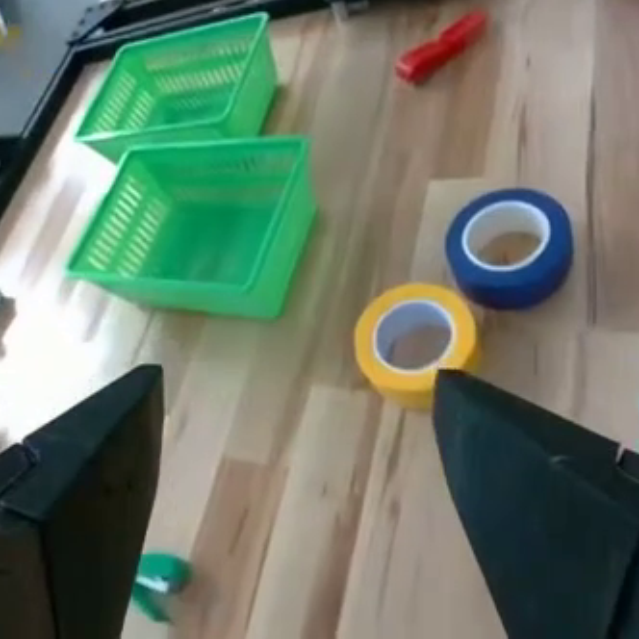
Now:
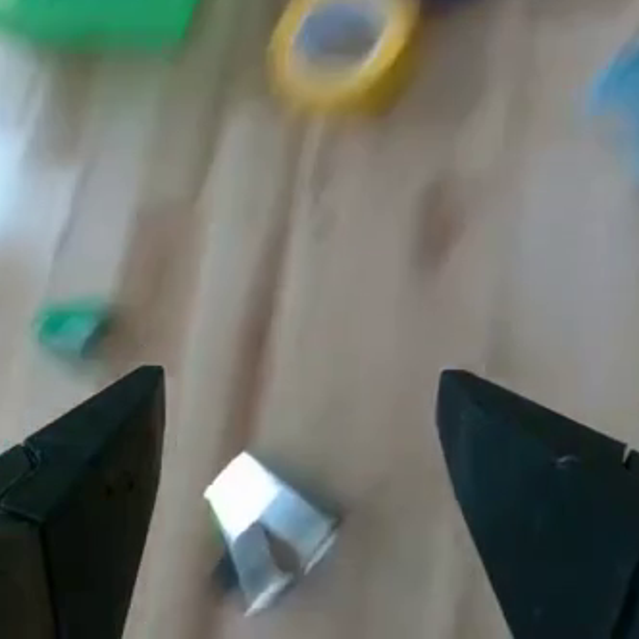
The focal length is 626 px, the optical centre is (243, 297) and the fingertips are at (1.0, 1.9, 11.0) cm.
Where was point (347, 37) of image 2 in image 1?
[418, 341]
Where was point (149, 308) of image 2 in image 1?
[225, 565]
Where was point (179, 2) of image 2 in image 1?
[275, 298]
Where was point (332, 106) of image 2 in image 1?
[405, 398]
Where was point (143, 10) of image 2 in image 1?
[243, 300]
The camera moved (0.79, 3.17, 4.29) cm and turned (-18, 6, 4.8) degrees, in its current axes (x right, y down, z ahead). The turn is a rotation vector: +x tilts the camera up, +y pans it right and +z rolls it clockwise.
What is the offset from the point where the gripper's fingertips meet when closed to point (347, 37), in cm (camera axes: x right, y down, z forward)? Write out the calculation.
Match in image 1: (418, 341)
Lens distortion: small
With the camera's turn undone = (418, 341) rotated by (18, -6, -4.8) degrees = (348, 130)
Parallax in y = 130 - 37 = 93 px
Pixels from centre = 130 - 297 = -167 px
Depth = (focal length × move down - pixels from centre × move ahead) / parallax = (626 × 3.17 - (-167) × 4.29) / 93 = (1984.42 - (-716.43)) / 93 = 2700.85 / 93 = 29.0 cm
Right of the camera = (x - centre x) × depth / focal length = (347 - 243) × 29.0 / 626 = 4.8 cm
Down from the camera = (y - centre y) × depth / focal length = (37 - 297) × 29.0 / 626 = -12.0 cm
From the fingertips = (right, down, depth) - fingertips = (4.8, -12.0, 29.0) - (1.0, 1.9, 11.0) = (3.8, -13.9, 18.0) cm
Would closing now pinch that exact spot? no
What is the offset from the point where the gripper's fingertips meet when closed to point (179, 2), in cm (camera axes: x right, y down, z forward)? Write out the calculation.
Match in image 1: (275, 298)
Lens distortion: small
With the camera's turn undone = (275, 298) rotated by (18, -6, -4.8) degrees = (200, 95)
Parallax in y = 95 - 2 = 93 px
Pixels from centre = 95 - 297 = -202 px
Depth = (focal length × move down - pixels from centre × move ahead) / parallax = (626 × 3.17 - (-202) × 4.29) / 93 = (1984.42 - (-866.58)) / 93 = 2851 / 93 = 30.7 cm
Right of the camera = (x - centre x) × depth / focal length = (179 - 243) × 30.7 / 626 = -3.1 cm
Down from the camera = (y - centre y) × depth / focal length = (2 - 297) × 30.7 / 626 = -14.5 cm
From the fingertips = (right, down, depth) - fingertips = (-3.1, -14.5, 30.7) - (1.0, 1.9, 11.0) = (-4.1, -16.4, 19.7) cm
Would closing now pinch that exact spot? no
